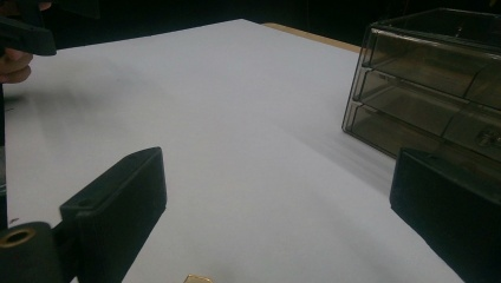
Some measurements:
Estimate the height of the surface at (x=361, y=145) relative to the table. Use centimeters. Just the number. 0.0
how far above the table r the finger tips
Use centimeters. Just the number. 7.9
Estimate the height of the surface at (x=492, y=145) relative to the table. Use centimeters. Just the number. 4.7
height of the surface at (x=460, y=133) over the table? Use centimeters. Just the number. 4.6
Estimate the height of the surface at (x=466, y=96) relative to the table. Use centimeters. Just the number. 7.2
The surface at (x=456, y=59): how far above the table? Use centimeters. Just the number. 9.2
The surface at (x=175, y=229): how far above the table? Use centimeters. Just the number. 0.0
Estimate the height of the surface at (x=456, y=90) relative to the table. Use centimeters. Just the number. 7.3
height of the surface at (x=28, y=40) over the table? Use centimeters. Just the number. 9.2
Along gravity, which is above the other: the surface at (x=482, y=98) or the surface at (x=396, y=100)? surface at (x=482, y=98)
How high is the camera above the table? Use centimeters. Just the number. 15.2
